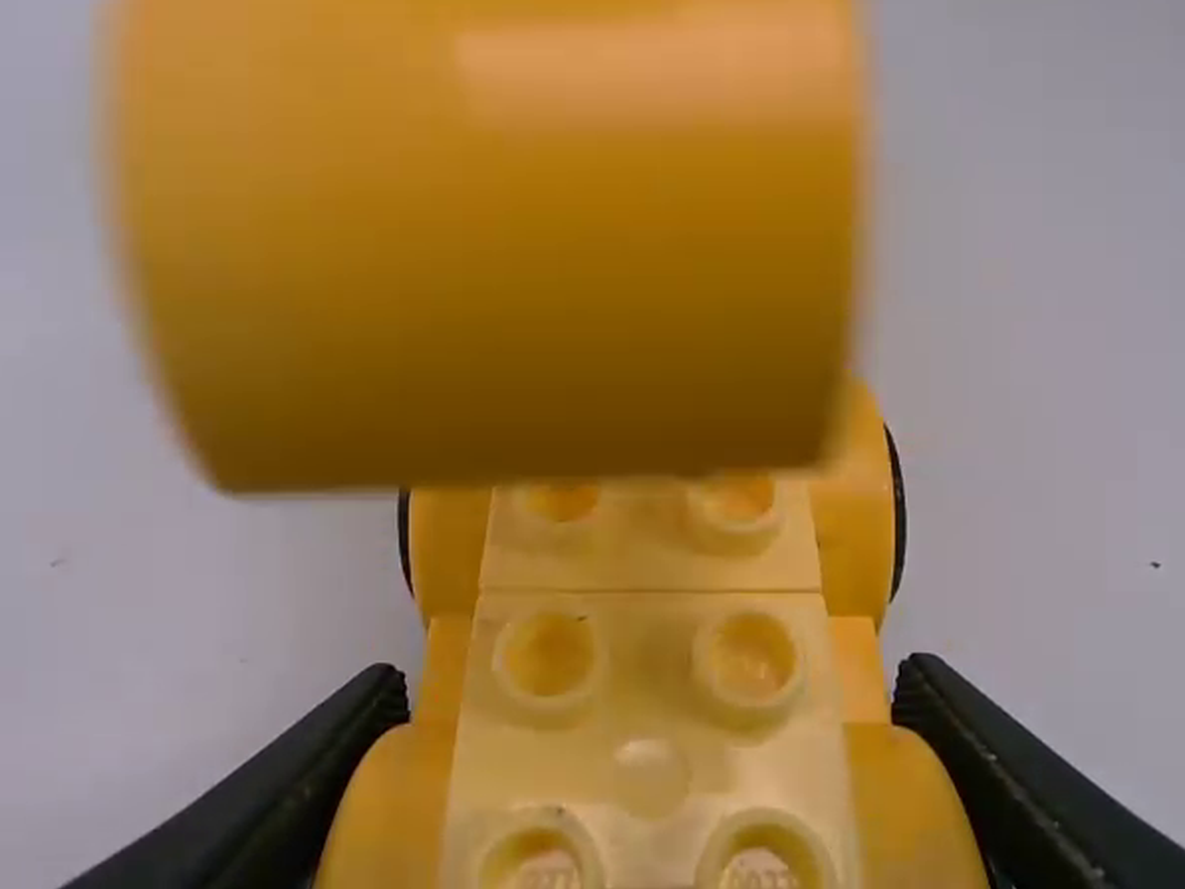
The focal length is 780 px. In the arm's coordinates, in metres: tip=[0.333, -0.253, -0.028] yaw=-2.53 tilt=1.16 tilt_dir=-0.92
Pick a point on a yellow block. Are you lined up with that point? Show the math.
Yellow block: pixel (473, 209)
Where the gripper would land if lowered straight down: (650, 705)
Gap right in the image ~ -0.002 m
Gap up in the image ~ -0.006 m, after correcting for the viewing angle (in raw pixels, the point is above the landing spot)
Image right, in the arm's axes = (cos(yaw), sin(yaw)) = (cos(-2.53), sin(-2.53)) = (-0.819, -0.574)
Image up, in the arm's axes = (-sin(yaw), cos(yaw)) = (0.574, -0.819)
Move = gap right * image right + gap up * image up = -0.002 * (-0.819, -0.574) + (-0.006) * (0.574, -0.819) = (-0.002, 0.006) m
Target = tip + move = (0.333, -0.253) + (-0.002, 0.006) = (0.331, -0.247) m
Length of the move = sqrt((-0.002)**2 + 0.006**2) = 0.006 m
Lined up (within 0.02 m)? 0.006 < 0.02, so yes
